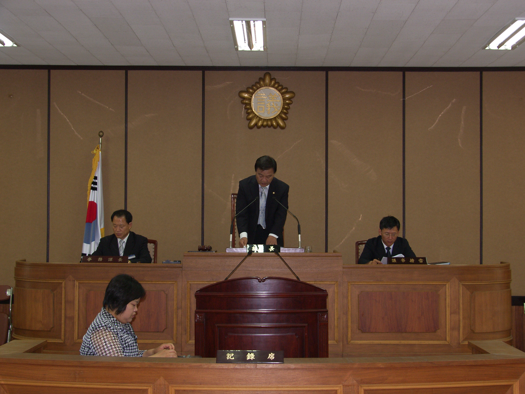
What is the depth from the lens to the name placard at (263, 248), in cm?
771.2
